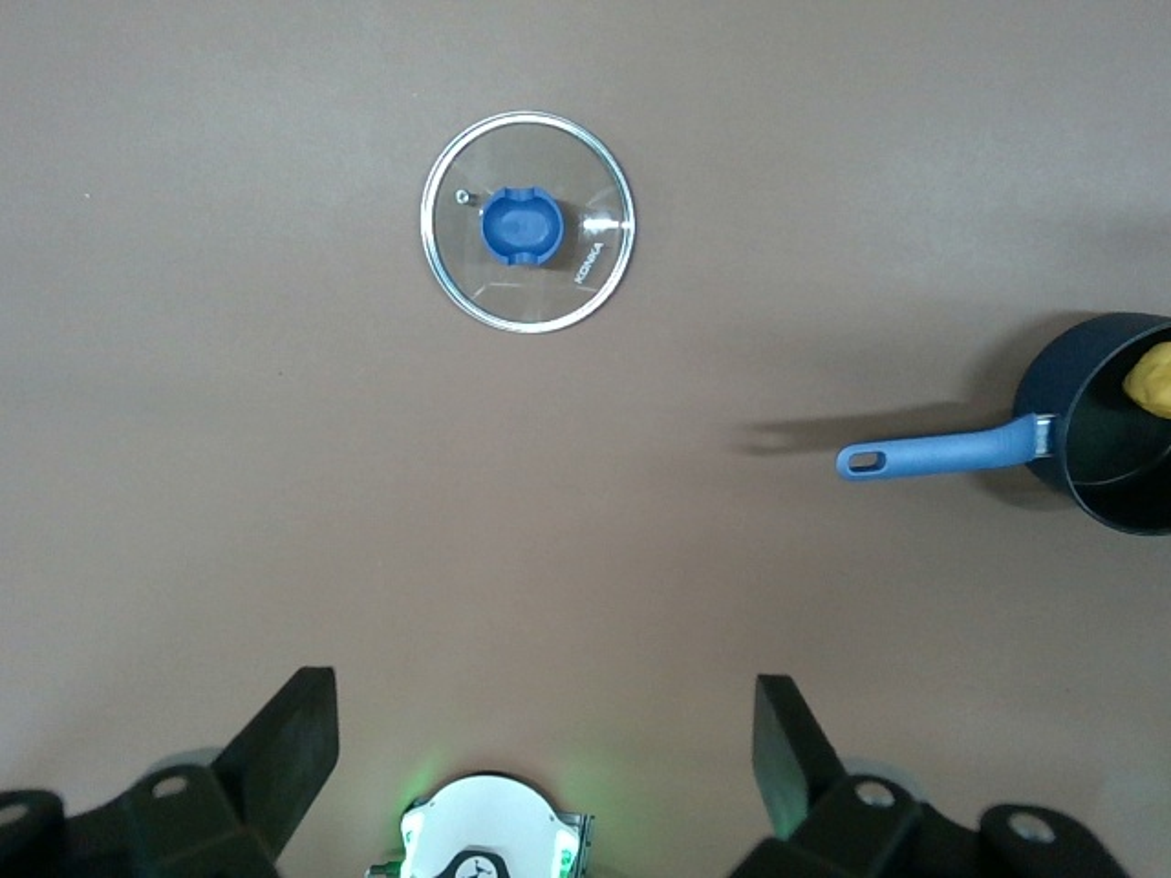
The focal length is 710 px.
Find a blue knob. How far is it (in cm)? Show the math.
Position in the image: (522, 227)
Endpoints: (482, 225), (564, 225)
Span in the image = 564 - 482 = 82 px
Actual span ≈ 6.2 cm
Depth = focal length × actual span / span in the image = 710 × 6.2 / 82 = 53.7 cm
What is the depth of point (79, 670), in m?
0.714
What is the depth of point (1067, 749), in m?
0.709
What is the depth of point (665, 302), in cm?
59.3
